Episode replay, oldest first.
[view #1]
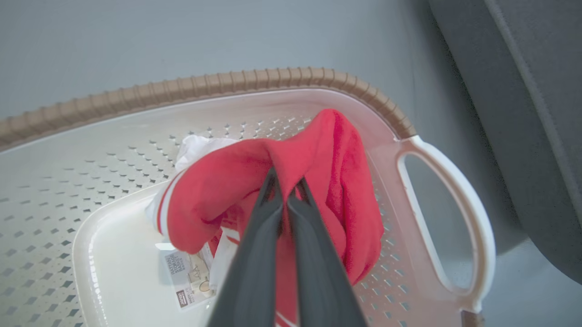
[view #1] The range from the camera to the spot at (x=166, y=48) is 28.0 cm.
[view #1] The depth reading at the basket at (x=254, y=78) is 12.5 cm.
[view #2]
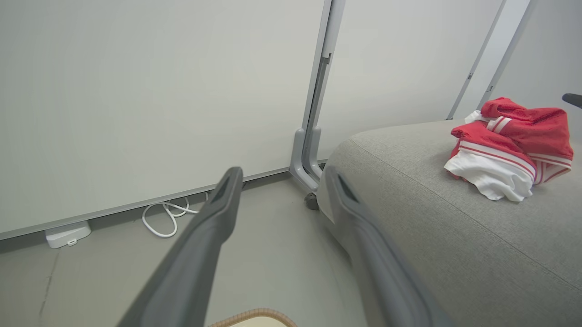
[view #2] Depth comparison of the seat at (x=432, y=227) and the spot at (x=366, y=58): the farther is the spot at (x=366, y=58).
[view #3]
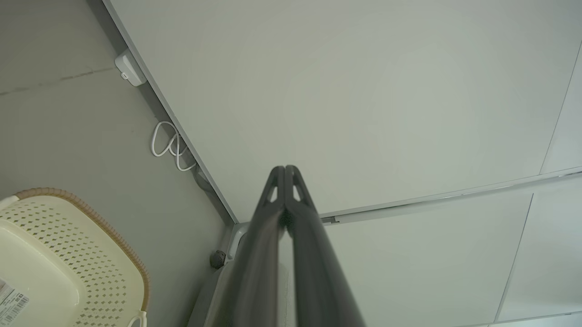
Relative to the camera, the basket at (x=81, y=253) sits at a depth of 38.7 cm.
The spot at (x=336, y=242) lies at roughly 98.8 cm from the camera.
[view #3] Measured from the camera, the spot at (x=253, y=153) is 78.4 cm away.
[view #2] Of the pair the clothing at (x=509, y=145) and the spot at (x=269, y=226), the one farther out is the spot at (x=269, y=226).
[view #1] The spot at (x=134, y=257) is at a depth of 21.8 cm.
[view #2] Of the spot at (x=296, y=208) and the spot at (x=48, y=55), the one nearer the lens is the spot at (x=48, y=55).
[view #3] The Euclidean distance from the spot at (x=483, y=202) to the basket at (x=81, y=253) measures 120.2 cm.
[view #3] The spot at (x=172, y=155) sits 78.3 cm from the camera.
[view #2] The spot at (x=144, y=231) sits 63.0 cm from the camera.
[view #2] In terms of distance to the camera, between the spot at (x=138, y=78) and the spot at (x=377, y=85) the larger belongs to the spot at (x=377, y=85).
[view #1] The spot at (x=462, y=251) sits 32.6 cm from the camera.
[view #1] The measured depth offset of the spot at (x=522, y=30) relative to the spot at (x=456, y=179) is 11.2 cm.
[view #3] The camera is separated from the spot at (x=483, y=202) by 82.1 cm.
